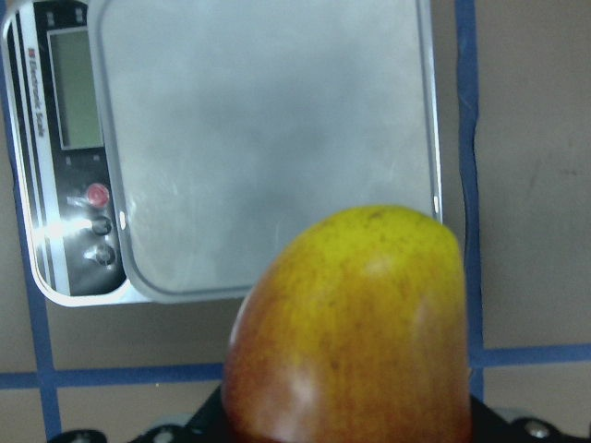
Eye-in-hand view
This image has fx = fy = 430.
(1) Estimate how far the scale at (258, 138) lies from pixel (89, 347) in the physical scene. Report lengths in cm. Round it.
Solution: Around 16 centimeters
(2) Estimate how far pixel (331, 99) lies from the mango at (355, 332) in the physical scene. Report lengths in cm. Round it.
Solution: Around 11 centimeters
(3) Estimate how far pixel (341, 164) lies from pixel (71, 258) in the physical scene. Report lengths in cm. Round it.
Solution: Around 14 centimeters
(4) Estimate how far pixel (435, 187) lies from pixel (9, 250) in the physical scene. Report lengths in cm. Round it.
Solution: Around 23 centimeters
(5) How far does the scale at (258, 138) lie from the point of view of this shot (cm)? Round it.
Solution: Around 19 centimeters
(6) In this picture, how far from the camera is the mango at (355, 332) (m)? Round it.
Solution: Around 0.11 meters
